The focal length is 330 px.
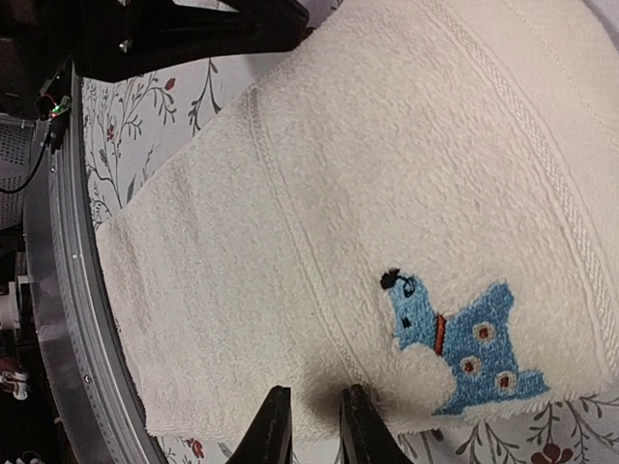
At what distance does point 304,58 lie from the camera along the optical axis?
0.103 metres

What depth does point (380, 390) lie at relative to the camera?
8.3 centimetres

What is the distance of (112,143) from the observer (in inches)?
8.70

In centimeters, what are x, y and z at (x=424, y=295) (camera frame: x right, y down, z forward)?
(2.7, 1.6, 7.6)

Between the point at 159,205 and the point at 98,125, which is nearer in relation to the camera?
the point at 159,205

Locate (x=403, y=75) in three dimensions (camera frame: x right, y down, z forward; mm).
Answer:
(25, -42, 81)

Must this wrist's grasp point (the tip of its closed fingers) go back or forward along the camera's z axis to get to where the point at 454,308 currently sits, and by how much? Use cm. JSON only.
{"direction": "back", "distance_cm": 2.2}

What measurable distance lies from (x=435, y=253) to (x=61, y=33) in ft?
0.428

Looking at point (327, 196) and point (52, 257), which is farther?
point (52, 257)

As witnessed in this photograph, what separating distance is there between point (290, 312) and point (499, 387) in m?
0.065

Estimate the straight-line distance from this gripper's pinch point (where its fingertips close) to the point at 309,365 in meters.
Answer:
0.011

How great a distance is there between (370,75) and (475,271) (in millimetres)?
60

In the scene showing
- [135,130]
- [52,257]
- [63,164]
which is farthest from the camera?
[52,257]

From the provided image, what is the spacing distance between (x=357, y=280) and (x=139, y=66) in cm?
10.6

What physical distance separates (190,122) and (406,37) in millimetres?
117

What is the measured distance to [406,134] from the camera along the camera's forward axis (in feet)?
0.262

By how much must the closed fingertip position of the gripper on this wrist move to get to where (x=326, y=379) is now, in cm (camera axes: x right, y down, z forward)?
(0.3, -0.6, 0.1)

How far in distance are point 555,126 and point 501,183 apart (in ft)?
0.070

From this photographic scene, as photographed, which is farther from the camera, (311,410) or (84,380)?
(84,380)

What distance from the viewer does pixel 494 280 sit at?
6.5 centimetres

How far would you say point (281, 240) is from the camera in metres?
0.105

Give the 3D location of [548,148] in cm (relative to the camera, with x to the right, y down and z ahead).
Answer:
(5.6, -1.9, 6.2)

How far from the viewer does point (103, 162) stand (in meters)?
0.233

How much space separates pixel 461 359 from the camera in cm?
6.9

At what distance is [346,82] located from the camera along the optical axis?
9.1cm

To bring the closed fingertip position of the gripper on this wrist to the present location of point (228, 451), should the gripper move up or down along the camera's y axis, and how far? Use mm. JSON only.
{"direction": "down", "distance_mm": 65}

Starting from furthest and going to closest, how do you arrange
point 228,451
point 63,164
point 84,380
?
point 63,164
point 84,380
point 228,451
